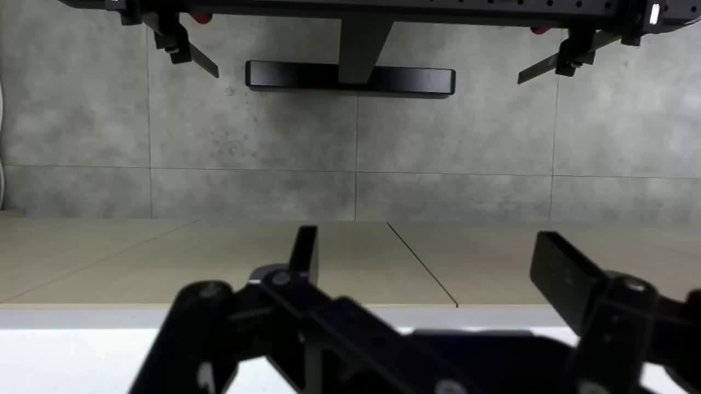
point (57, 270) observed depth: 0.54 m.
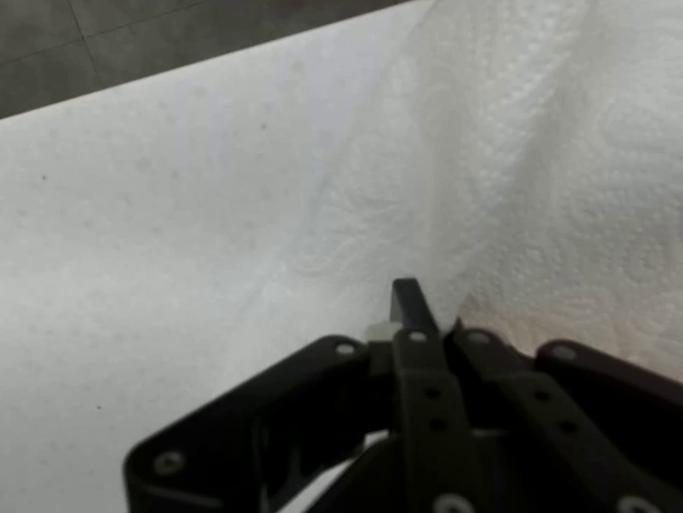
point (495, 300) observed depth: 0.17 m.
